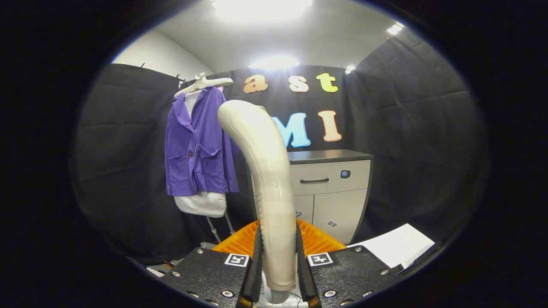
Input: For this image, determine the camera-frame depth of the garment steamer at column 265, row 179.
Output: Roughly 0.107 m.
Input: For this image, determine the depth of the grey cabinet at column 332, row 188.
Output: Roughly 0.525 m.
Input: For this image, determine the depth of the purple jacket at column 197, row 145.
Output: Roughly 0.528 m.
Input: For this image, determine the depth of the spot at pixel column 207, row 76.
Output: Roughly 1.113 m.
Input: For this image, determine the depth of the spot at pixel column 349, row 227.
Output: Roughly 0.542 m.
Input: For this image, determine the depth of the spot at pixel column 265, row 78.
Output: Roughly 1.114 m.
